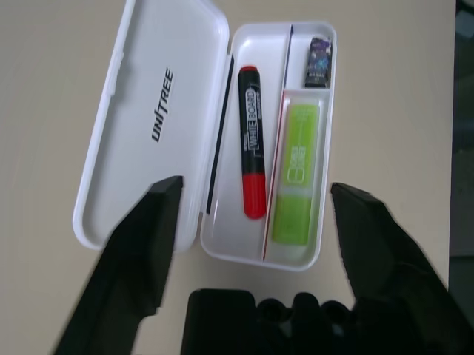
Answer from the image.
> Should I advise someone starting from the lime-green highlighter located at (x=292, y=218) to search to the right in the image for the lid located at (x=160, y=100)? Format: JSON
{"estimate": "no"}
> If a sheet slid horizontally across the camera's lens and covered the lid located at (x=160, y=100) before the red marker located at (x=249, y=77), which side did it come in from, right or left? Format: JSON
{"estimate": "left"}
